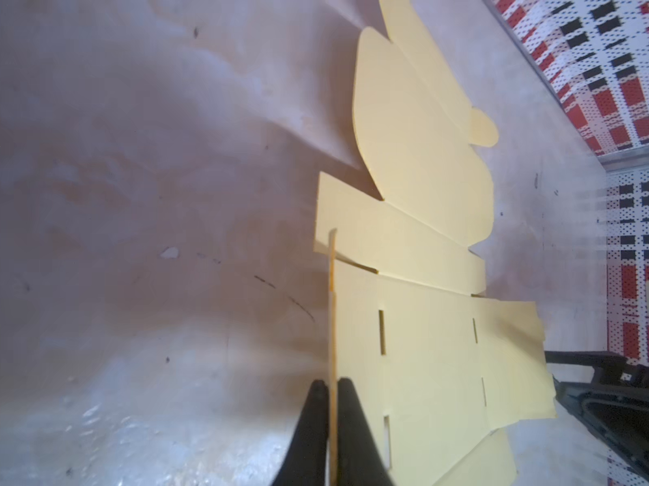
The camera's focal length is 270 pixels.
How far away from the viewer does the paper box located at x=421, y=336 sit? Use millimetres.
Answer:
171 mm
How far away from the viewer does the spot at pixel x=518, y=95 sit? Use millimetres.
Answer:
346 mm
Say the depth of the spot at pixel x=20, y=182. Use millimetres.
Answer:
102 mm
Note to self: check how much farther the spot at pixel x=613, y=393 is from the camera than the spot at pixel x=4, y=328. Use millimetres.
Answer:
85 mm
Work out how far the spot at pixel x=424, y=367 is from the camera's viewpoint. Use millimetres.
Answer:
169 mm
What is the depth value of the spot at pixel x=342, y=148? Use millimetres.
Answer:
182 mm
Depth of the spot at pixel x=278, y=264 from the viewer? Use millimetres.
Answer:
156 mm
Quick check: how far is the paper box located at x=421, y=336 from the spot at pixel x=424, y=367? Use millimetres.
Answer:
17 mm
